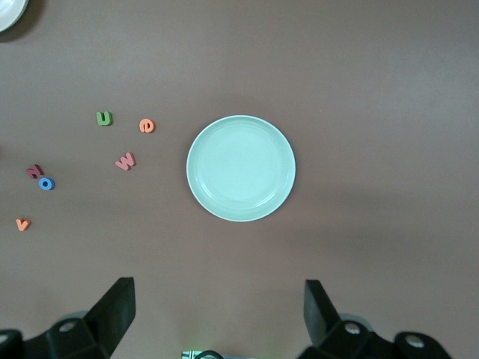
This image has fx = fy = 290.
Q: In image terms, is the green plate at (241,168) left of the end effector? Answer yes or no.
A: no
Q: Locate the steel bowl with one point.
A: I can't tell, because I don't see any steel bowl.
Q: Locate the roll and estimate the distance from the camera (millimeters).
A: I'd need a view that shows the roll, and this one doesn't.
